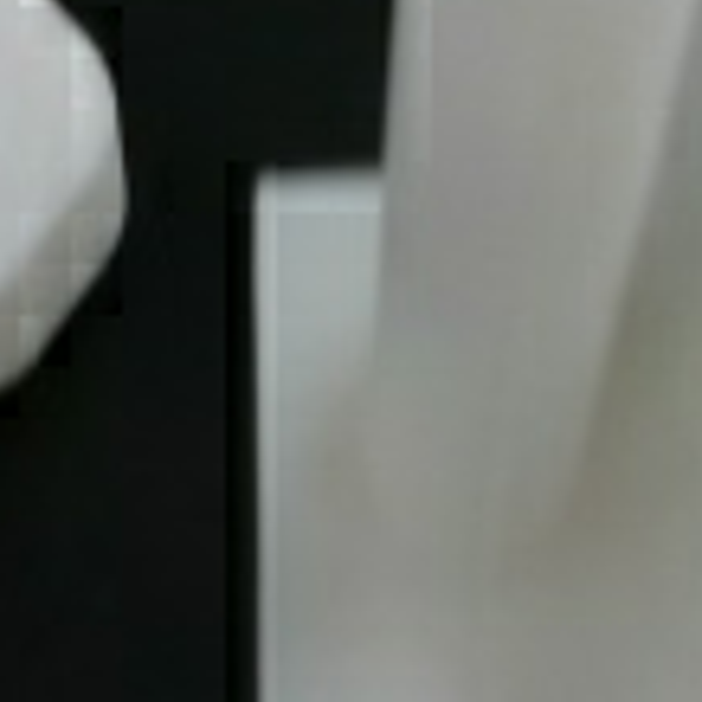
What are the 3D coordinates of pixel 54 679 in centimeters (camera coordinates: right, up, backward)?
(-4.2, -2.7, -14.1)

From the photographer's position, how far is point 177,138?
7.05 inches

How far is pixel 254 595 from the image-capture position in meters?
0.148

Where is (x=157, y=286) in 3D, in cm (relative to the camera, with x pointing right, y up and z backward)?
(-3.2, 0.6, -16.7)

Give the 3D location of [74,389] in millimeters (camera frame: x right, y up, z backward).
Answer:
(-44, -3, -159)

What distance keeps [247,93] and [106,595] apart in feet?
0.204

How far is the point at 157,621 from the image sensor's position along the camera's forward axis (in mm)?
145

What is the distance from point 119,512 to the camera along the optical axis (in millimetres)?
152

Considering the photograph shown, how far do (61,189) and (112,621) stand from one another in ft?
0.123

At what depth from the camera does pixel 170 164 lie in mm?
177

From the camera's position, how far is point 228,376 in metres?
0.162

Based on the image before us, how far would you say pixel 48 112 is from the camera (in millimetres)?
154

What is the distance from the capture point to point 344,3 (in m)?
0.193

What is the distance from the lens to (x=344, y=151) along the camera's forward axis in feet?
0.589
